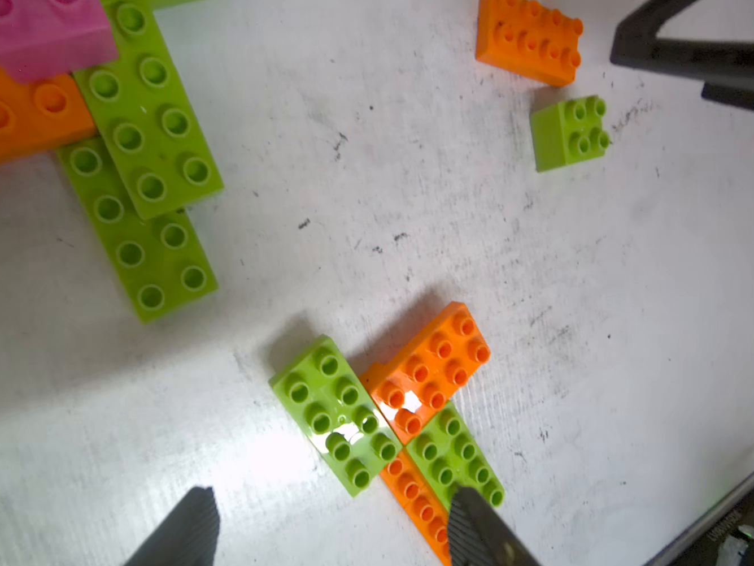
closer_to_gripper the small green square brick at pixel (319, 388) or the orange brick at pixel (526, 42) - the small green square brick
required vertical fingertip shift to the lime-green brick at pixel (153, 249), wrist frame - up by 3.8 cm
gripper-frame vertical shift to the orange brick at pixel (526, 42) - up by 10.7 cm
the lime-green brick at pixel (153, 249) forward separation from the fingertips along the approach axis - 6.9 cm
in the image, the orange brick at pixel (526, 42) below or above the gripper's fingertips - above
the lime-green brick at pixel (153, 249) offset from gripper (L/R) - left by 6.7 cm
